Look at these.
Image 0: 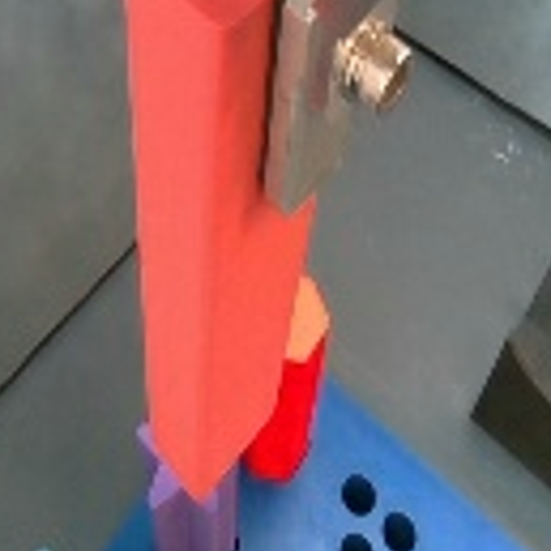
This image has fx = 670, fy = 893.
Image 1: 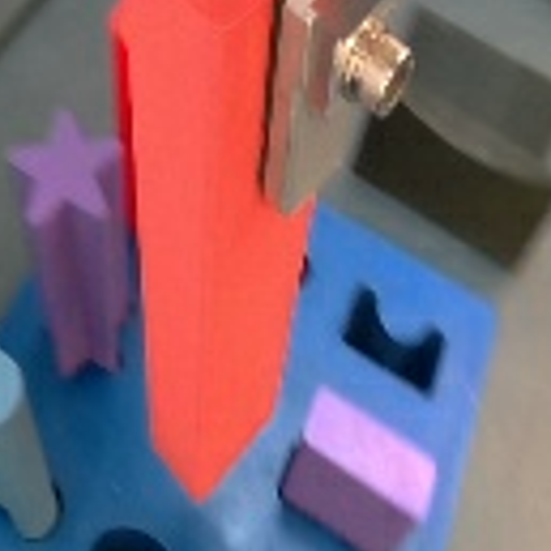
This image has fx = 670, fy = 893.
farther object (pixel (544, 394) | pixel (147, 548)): Pixel (544, 394).
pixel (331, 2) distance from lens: 12 cm.
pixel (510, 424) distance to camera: 41 cm.
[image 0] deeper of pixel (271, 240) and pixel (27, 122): Pixel (27, 122).
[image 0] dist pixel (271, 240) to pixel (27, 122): 34 cm.
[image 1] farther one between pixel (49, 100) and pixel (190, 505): Pixel (49, 100).
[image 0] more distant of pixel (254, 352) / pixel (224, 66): Pixel (254, 352).
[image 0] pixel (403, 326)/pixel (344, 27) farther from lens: Pixel (403, 326).
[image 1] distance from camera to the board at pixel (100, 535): 30 cm.
